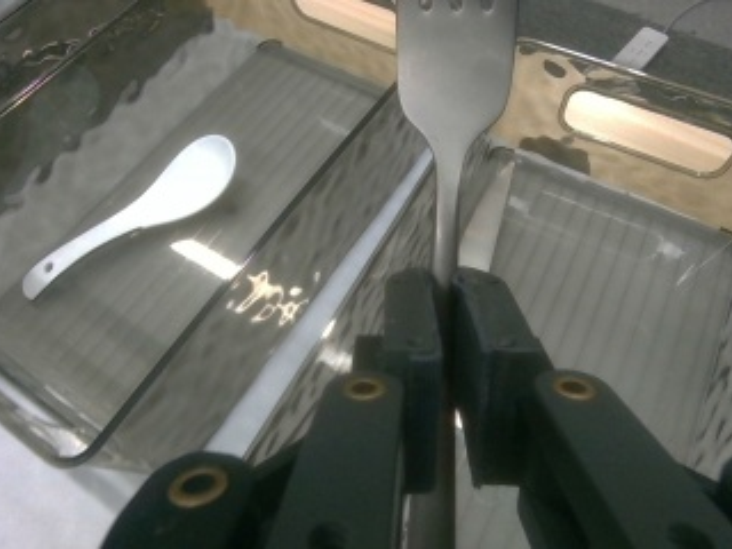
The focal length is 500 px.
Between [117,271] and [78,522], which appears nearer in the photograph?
[78,522]

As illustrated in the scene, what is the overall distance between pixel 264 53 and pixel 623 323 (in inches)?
11.40

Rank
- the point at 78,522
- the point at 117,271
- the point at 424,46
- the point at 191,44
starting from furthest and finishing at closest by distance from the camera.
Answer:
the point at 191,44 → the point at 117,271 → the point at 78,522 → the point at 424,46

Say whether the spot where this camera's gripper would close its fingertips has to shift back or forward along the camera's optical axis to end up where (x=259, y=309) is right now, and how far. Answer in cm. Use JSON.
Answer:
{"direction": "forward", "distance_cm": 10.6}

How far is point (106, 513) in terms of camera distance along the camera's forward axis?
22.8 cm

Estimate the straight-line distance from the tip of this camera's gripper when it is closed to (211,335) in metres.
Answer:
0.111

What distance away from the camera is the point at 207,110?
0.331 meters

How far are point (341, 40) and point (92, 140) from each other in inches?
6.30

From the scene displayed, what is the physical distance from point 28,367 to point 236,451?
0.120 meters

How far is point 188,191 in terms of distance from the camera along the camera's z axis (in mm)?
282

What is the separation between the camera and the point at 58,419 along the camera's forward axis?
208mm

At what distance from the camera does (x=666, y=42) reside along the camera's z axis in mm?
1210

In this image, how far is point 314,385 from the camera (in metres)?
0.180

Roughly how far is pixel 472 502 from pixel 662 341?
0.402 ft

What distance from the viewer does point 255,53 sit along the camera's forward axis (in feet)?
1.152

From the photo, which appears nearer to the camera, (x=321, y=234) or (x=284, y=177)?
(x=321, y=234)

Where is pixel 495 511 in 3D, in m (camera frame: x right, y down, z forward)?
(0.056, 0.103, 0.211)

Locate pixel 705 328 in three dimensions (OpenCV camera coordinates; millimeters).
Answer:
(170, 27, 238)

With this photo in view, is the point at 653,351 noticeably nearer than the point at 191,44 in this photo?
Yes

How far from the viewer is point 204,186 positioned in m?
0.279

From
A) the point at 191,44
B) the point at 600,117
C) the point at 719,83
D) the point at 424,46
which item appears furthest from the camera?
the point at 719,83

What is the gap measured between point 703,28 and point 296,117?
139.0cm

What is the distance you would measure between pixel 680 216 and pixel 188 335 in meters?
0.260

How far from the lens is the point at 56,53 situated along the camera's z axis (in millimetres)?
291

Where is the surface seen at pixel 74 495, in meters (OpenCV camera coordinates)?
(-0.132, 0.100, 0.233)

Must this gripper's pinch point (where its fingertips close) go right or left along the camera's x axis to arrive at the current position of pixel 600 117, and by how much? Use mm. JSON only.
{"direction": "right", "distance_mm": 105}

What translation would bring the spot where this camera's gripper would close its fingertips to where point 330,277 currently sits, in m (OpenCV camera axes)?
(-0.034, -0.005, 0.157)
